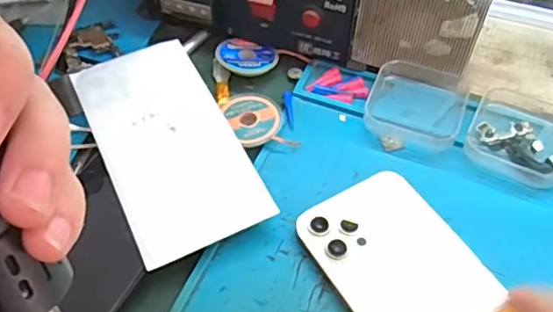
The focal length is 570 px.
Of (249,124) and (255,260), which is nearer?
(255,260)

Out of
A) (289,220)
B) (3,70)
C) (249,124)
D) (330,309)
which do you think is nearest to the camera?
(3,70)

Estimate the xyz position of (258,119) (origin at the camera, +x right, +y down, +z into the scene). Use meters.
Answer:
(-0.012, -0.024, 0.381)

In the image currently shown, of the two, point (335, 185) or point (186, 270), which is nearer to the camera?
point (186, 270)

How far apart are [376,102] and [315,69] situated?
0.054 metres

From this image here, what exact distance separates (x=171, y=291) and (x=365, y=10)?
0.722 feet

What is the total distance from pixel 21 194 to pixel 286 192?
225 millimetres

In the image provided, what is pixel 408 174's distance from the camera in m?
0.362

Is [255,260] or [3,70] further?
[255,260]

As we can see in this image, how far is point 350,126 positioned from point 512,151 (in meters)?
0.105

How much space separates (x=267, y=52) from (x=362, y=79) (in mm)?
74

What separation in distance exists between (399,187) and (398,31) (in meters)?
0.117

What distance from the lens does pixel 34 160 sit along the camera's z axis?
146 millimetres

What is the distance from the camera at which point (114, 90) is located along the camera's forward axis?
15.03 inches

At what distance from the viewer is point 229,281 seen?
319mm

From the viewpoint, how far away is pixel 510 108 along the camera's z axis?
386 mm

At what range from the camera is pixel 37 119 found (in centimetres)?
15.3

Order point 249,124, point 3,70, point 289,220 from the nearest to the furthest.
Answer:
point 3,70
point 289,220
point 249,124

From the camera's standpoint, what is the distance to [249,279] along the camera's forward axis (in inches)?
12.59

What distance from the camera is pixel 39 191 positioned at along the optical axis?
0.476 ft

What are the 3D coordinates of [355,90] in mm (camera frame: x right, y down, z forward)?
(57, -46, 404)

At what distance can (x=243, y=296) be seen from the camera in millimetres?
314

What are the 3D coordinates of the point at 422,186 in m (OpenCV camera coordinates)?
(0.092, 0.019, 0.357)
